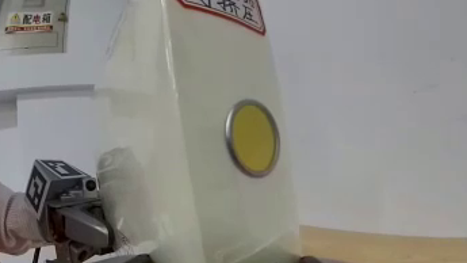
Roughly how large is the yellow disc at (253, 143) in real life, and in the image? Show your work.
Actual size ≈ 3.5 cm
Opposite edges: (253, 100), (253, 176)
Size in the image = 176 - 100 = 76 px
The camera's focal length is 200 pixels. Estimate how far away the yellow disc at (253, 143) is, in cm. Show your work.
Distance = focal length · actual size / size in the image = 200 · 3.5 / 76 = 9.2 cm
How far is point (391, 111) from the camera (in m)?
0.357
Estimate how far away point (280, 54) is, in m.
0.519
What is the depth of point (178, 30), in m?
0.076
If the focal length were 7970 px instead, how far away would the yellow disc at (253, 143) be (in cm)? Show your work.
Distance = focal length · actual size / size in the image = 7970 · 3.5 / 76 = 367.0 cm
